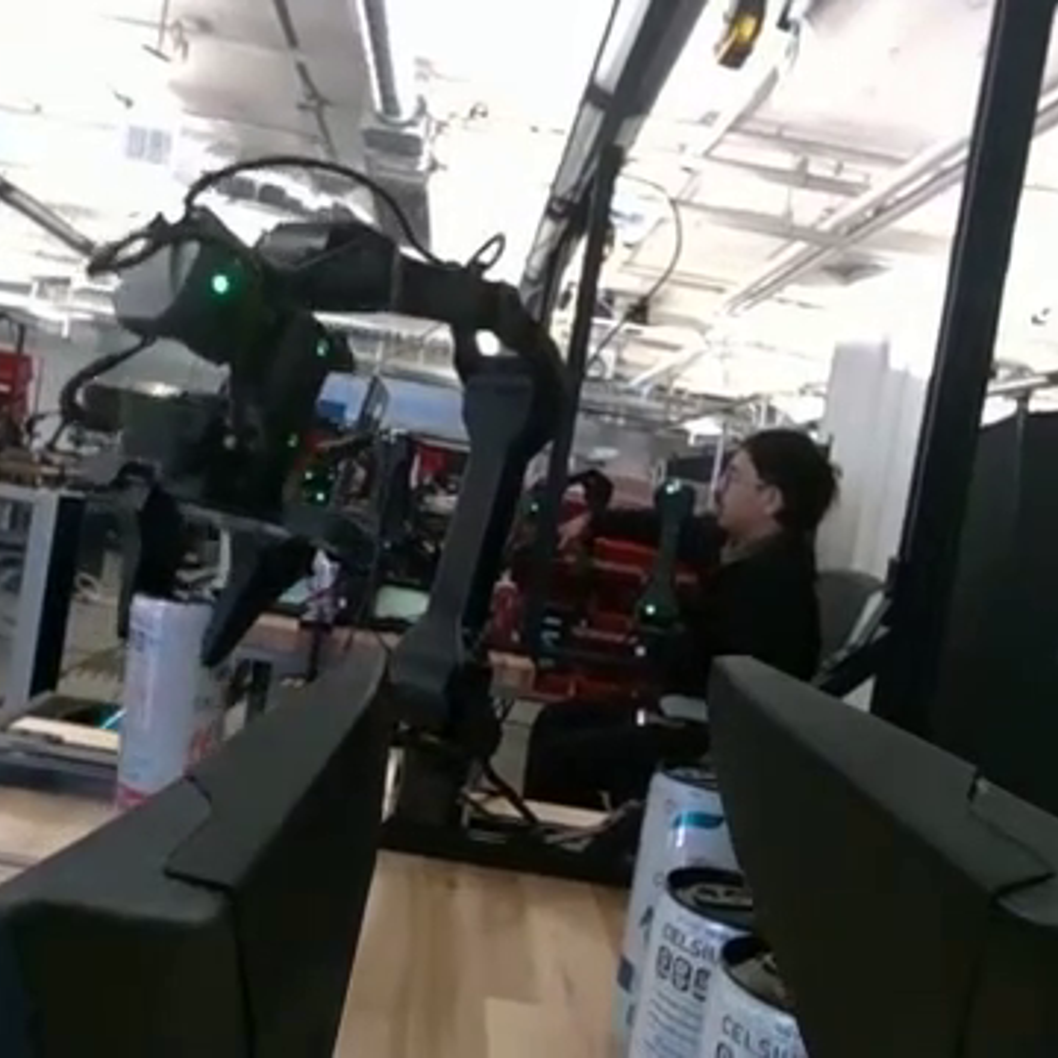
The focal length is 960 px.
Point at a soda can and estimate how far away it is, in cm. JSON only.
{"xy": [166, 730], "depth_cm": 51.9}
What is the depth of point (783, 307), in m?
4.942
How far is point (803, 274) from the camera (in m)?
4.911
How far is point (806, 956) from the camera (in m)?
0.083
